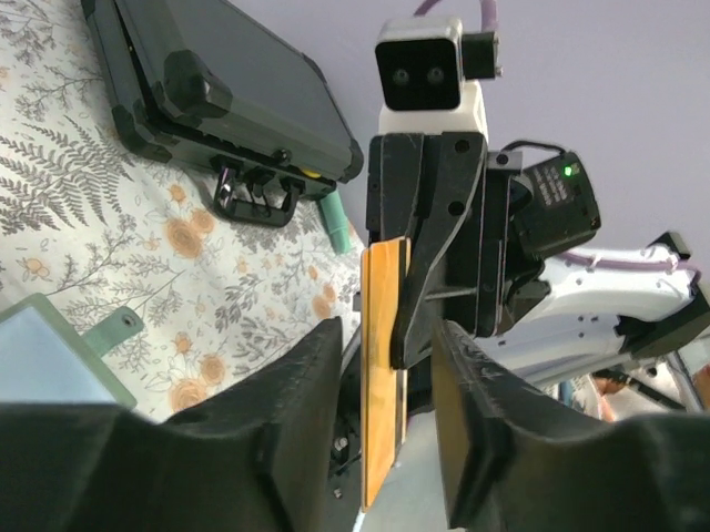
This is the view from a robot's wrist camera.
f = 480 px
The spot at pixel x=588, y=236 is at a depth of 0.303 metres.
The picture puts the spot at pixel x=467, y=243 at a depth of 0.231 metres.
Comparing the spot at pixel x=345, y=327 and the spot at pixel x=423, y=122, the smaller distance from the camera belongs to the spot at pixel x=423, y=122.
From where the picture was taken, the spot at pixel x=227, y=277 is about 0.539 metres away.
